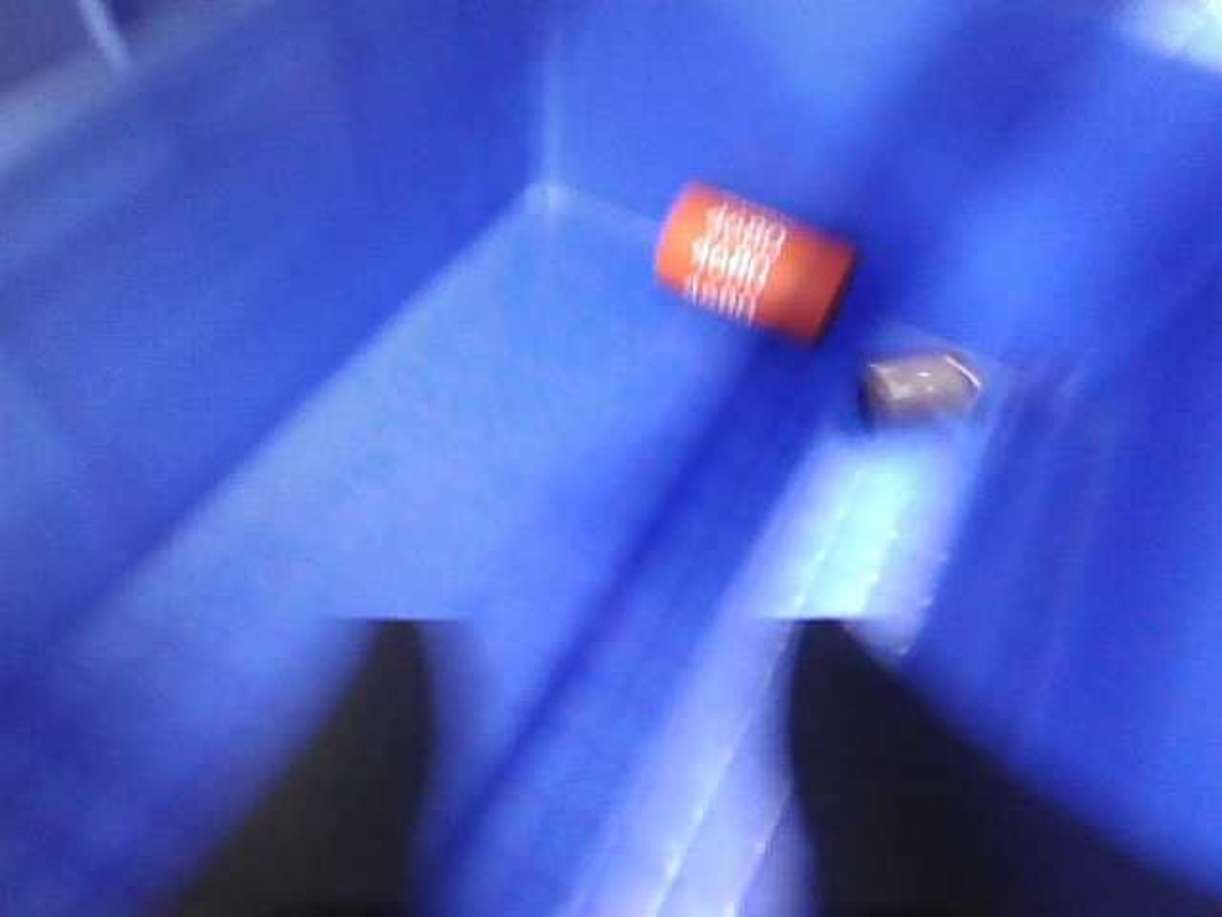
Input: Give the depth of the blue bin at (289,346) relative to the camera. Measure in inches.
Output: ~13 in
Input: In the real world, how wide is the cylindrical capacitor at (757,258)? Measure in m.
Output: ~0.05 m
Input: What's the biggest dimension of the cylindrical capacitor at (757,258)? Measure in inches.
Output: ~3 in
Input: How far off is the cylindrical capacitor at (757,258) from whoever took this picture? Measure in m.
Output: ~0.42 m
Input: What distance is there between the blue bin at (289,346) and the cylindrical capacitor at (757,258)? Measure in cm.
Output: ~20 cm
